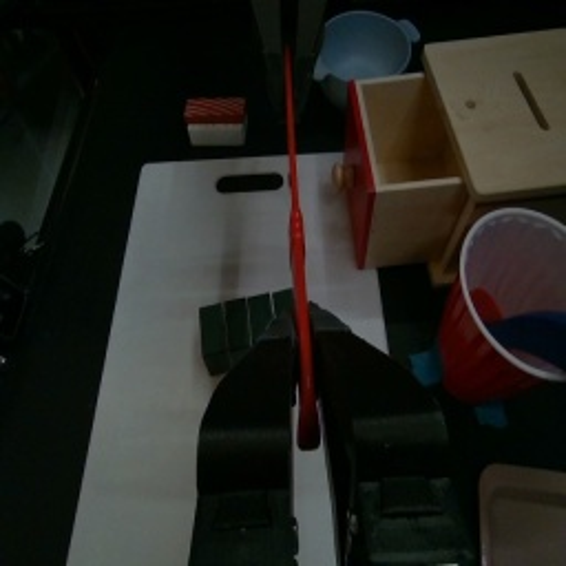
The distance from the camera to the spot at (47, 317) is 36.4 cm.
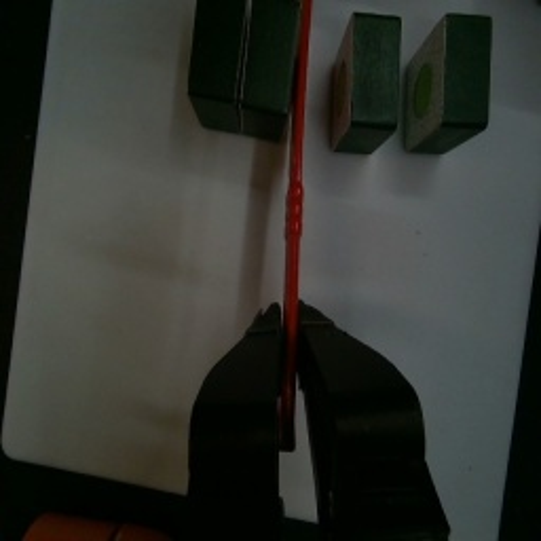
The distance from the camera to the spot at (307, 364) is 9.8 cm.
